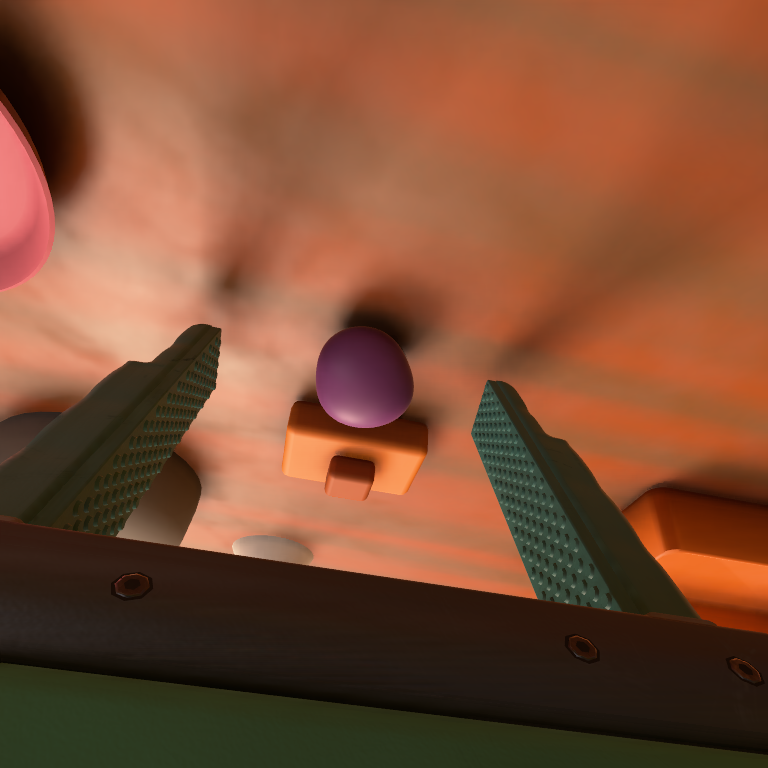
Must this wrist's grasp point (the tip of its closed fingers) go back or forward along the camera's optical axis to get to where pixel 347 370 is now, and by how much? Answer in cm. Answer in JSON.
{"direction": "back", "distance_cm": 2.2}

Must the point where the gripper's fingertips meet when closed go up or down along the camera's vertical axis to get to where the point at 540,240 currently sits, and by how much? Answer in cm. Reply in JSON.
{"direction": "up", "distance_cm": 4.4}

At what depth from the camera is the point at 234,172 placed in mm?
160

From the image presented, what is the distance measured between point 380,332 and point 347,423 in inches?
1.35

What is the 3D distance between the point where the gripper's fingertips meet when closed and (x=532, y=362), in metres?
0.070

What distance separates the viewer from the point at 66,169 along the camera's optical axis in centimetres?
16.3

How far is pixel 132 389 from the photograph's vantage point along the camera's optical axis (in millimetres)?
137

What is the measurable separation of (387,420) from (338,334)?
0.114 feet

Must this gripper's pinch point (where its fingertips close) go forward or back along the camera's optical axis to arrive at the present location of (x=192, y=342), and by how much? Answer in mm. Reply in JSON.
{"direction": "back", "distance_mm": 31}

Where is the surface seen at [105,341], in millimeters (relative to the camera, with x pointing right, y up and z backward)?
(-112, 17, -221)

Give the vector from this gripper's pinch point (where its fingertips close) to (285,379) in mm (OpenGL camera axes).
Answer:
(-30, 2, -24)

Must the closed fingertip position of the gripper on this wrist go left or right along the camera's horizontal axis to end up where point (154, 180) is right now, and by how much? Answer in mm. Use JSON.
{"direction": "left", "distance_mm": 56}

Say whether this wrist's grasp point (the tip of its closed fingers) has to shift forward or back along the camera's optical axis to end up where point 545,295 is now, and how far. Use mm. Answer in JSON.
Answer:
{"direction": "back", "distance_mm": 21}

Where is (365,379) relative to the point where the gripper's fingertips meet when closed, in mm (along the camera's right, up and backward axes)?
(6, 1, 23)

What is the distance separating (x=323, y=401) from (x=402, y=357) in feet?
0.105

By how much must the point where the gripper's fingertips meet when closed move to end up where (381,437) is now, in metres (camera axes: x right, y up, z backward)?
(0.011, -0.023, -0.028)

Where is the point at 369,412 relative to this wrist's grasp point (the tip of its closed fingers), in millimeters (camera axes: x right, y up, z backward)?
(7, -10, 19)

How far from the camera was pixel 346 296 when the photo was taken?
0.194m

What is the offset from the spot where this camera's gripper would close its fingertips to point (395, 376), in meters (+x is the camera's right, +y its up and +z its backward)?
(0.016, 0.002, 0.019)

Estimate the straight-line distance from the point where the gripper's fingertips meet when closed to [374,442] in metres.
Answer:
0.038
